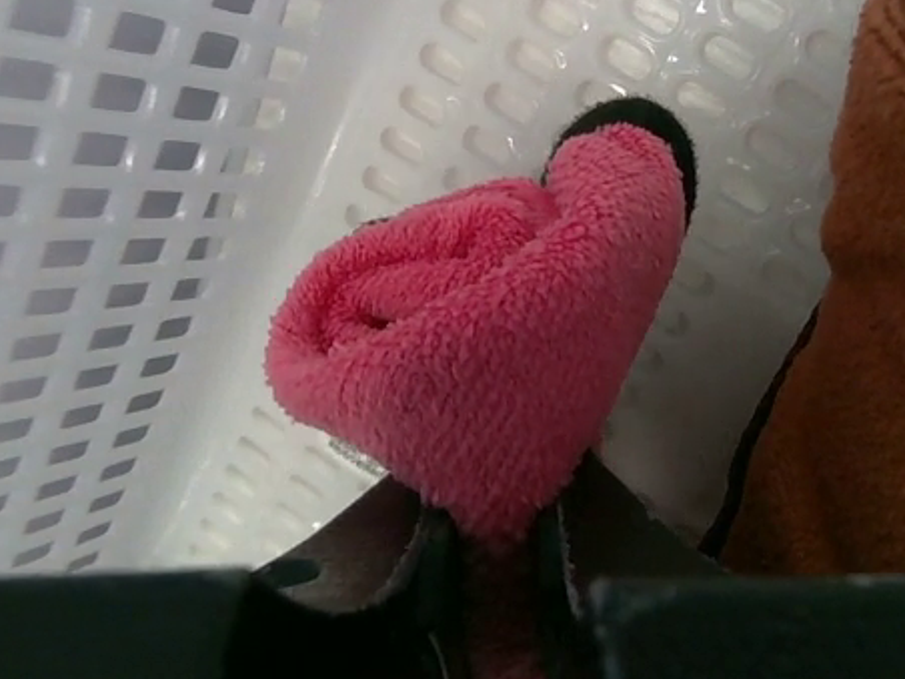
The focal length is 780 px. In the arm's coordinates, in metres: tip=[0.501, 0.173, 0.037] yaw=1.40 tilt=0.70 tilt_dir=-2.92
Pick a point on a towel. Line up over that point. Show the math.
Towel: pixel (457, 339)
Where the gripper would land: (542, 379)
Gap right in the image ≈ 0.011 m, after correcting for the viewing angle (in raw pixels, the point is left of the landing spot)
Gap up in the image ≈ 0.028 m
Image right, in the arm's axes = (cos(yaw), sin(yaw)) = (cos(1.40), sin(1.40)) = (0.170, 0.985)
Image up, in the arm's axes = (-sin(yaw), cos(yaw)) = (-0.985, 0.170)
Move = gap right × image right + gap up × image up = 0.011 × (0.170, 0.985) + 0.028 × (-0.985, 0.170) = (-0.026, 0.016) m
Target = tip + move = (0.501, 0.173) + (-0.026, 0.016) = (0.475, 0.189) m
Distance to move = √((-0.026)² + 0.016²) = 0.031 m
Lined up to begin with (within 0.02 m)? 0.031 ≥ 0.02, so no
